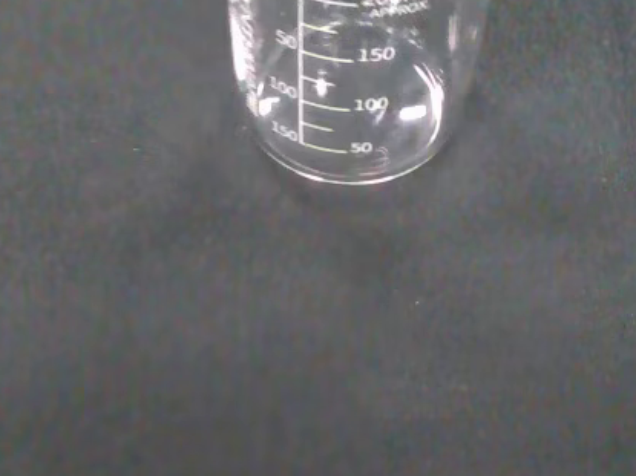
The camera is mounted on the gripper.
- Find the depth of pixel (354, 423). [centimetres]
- ~22.5cm
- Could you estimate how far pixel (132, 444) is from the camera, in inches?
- ~8.8in
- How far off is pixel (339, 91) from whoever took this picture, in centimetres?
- ~23.6cm
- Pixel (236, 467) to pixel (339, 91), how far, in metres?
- ~0.096m
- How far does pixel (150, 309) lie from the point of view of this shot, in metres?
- ~0.241m
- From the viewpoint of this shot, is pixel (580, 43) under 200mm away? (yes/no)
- No
